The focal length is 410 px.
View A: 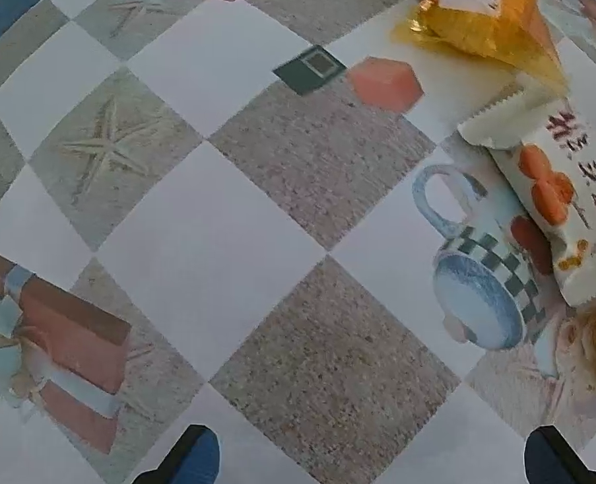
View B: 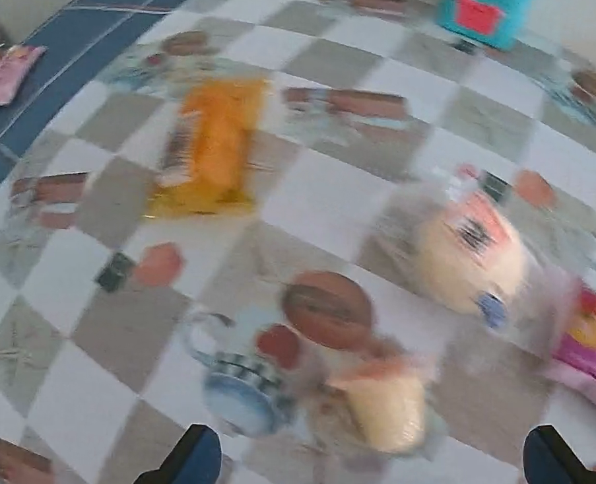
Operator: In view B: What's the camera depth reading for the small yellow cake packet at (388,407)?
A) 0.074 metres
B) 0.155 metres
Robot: B)
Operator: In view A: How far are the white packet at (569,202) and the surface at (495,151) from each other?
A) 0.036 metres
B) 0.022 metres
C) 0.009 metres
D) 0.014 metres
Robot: A)
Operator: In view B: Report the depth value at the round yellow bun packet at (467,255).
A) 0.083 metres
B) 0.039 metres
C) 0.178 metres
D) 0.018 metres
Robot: C)
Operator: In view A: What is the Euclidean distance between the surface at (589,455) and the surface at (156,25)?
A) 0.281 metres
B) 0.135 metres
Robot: A)
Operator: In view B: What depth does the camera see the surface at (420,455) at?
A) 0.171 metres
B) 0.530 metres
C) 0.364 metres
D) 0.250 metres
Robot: A)
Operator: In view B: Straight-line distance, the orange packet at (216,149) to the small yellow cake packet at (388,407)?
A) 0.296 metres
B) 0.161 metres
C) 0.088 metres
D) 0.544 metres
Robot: B)
